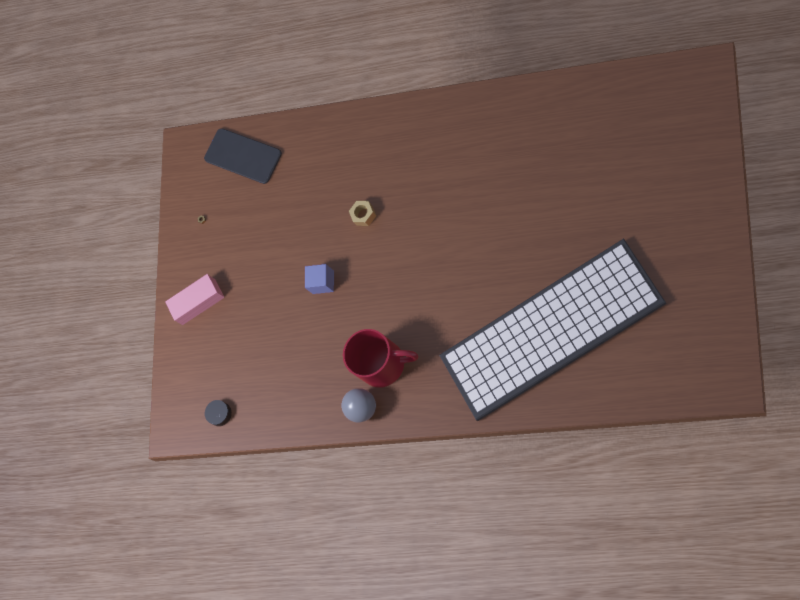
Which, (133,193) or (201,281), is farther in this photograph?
(133,193)

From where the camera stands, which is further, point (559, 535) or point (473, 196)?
point (559, 535)

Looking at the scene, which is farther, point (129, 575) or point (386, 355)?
point (129, 575)

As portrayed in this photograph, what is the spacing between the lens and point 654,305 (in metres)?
2.28

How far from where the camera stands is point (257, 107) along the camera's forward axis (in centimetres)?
374.5

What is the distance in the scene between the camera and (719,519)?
3078 millimetres

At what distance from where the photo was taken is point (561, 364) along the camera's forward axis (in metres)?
2.30

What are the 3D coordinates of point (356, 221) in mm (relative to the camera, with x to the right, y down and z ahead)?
(-75, -136, 2481)

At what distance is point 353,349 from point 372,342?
0.146 feet

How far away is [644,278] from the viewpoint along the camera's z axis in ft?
7.53

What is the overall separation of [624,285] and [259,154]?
0.72 meters

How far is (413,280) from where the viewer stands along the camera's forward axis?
2438mm

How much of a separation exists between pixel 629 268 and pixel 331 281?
0.52 m

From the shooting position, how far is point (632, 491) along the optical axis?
3154mm

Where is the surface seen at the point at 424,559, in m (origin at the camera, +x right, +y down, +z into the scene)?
(0.056, 0.591, 3.261)

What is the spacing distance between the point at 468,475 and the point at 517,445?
133 millimetres

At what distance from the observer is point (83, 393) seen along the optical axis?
3.67 metres
